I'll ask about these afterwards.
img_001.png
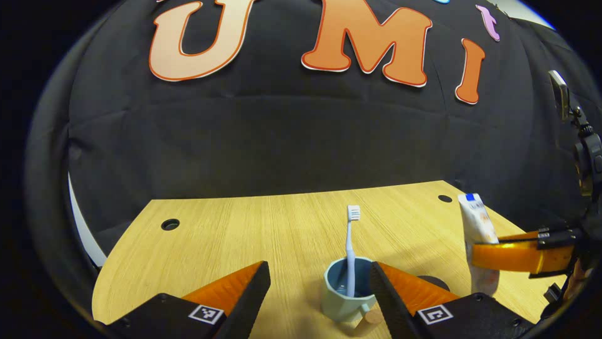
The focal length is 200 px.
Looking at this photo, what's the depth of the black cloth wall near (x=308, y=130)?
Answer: ~541 millimetres
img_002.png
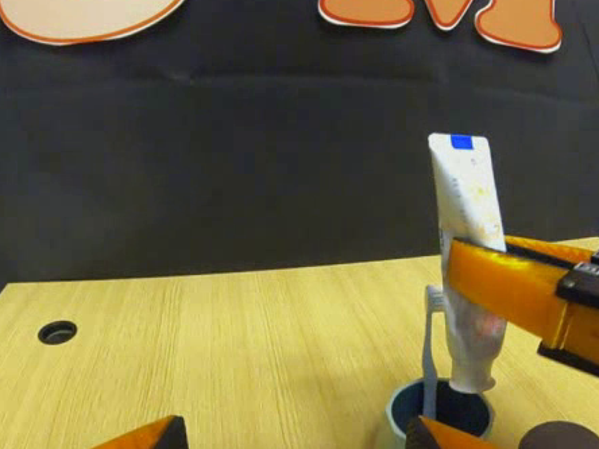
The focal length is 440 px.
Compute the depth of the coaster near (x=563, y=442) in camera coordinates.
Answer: ~318 millimetres
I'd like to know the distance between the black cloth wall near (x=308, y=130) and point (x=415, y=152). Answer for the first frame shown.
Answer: ~401 millimetres
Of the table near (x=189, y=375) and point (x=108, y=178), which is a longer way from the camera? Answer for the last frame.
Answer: point (x=108, y=178)
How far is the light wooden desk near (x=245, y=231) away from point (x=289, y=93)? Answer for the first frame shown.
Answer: ~412 millimetres
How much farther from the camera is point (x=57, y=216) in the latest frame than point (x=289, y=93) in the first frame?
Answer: 82 millimetres
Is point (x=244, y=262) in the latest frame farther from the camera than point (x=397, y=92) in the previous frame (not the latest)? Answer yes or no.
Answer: yes
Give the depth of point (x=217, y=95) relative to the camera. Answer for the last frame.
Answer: ~537 millimetres
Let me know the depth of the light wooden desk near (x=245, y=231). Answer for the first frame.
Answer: ~452 millimetres
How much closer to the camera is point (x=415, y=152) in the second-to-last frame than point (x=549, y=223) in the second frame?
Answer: 113 millimetres
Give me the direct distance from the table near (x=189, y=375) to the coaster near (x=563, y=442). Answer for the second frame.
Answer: ~416 millimetres
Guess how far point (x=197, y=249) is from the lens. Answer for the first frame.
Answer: ~366 millimetres
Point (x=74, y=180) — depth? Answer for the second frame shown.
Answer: ~549 millimetres
